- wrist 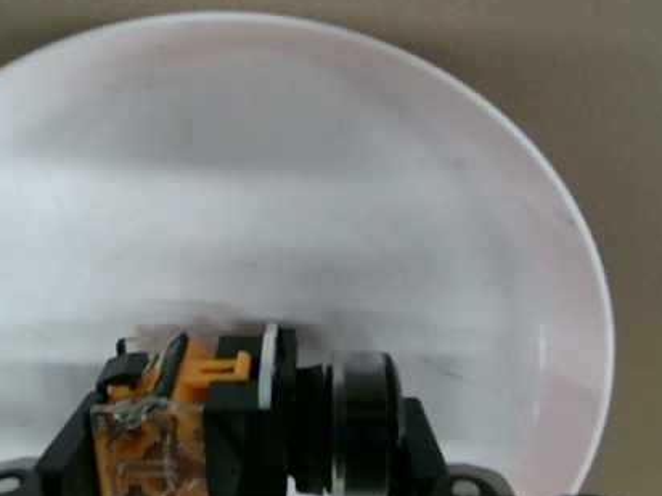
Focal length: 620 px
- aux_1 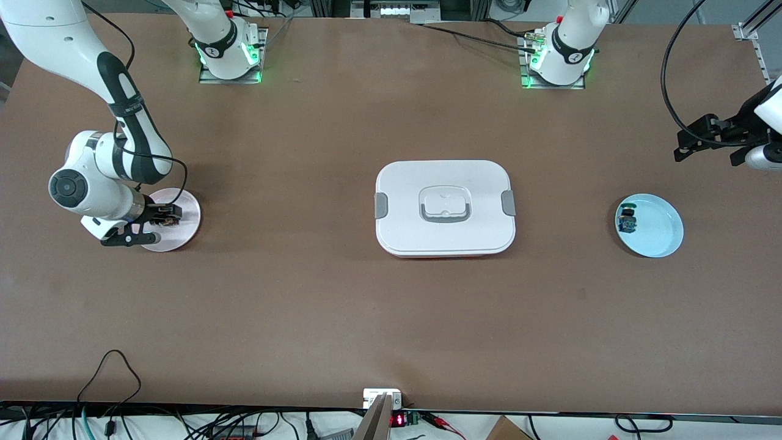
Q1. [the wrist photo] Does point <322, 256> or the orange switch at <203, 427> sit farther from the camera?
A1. I think point <322, 256>.

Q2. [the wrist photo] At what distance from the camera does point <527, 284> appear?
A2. The camera is 6.4 in from point <527, 284>.

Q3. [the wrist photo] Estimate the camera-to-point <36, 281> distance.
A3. Roughly 6.0 in.

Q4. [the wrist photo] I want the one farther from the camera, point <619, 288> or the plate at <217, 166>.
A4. Point <619, 288> is the more distant one.

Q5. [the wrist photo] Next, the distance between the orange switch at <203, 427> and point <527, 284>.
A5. I'd say 3.5 in.

